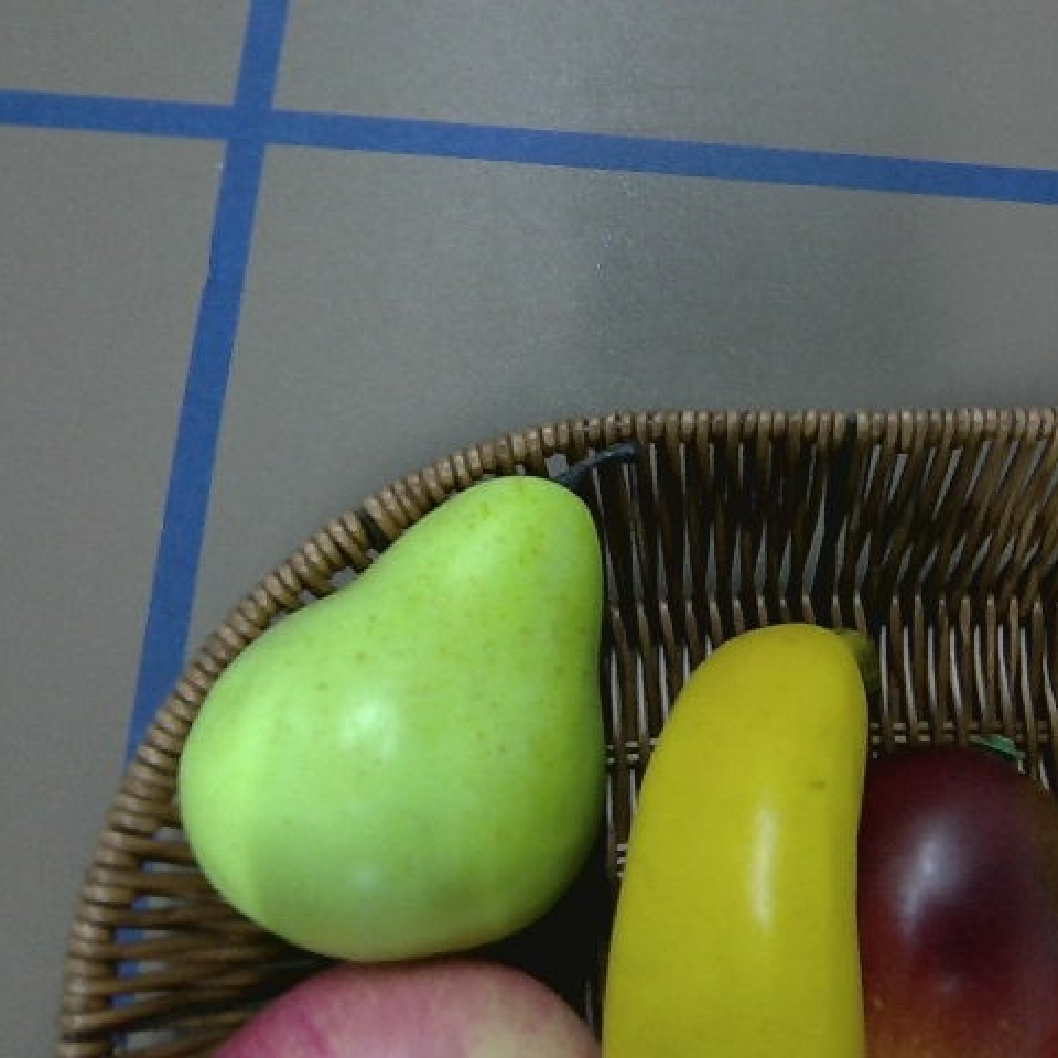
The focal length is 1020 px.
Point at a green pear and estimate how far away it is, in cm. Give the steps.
Pixel: (391, 770)
Edges: (391, 547), (391, 957)
Apparent span = 957 − 547 = 410 px
Physical span ≈ 7.1 cm
Distance from the camera = focal length × physical span / apparent span = 1020 × 7.1 / 410 = 17.7 cm
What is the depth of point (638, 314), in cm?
26.5
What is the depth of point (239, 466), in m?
0.251
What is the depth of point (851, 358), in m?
0.266
